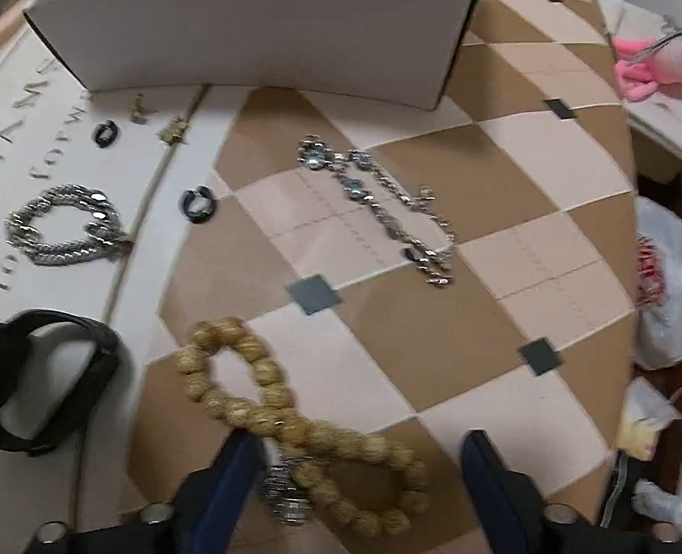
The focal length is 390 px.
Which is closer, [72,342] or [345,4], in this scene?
[345,4]

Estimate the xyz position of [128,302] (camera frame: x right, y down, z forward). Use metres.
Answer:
(-0.080, 0.007, 0.132)

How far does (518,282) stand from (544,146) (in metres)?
0.068

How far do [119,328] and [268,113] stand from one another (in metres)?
0.104

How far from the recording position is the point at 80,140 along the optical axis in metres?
0.153

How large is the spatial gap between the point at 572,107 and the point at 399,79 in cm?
9.3

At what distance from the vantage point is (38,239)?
14.0 cm

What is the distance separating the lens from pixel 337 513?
108mm

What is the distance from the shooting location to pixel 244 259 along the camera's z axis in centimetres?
13.5

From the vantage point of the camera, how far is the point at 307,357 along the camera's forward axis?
0.126 metres

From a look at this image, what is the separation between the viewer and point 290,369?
0.125 metres

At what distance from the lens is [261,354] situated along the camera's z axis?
0.125 m

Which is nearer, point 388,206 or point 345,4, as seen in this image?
point 345,4

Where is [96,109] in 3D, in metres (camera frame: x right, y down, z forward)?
(-0.125, -0.092, 0.159)

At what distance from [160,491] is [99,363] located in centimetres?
5.1

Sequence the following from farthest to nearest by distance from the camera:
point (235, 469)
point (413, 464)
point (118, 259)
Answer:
1. point (118, 259)
2. point (413, 464)
3. point (235, 469)

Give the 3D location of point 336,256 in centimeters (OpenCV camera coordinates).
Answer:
(-0.1, -0.7, 13.5)

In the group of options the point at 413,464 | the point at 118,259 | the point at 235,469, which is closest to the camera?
the point at 235,469

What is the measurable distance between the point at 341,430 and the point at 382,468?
19 millimetres

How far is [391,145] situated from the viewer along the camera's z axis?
147 mm

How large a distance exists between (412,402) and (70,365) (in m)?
0.133

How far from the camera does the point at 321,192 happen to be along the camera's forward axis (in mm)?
142

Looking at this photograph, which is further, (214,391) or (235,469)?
(214,391)
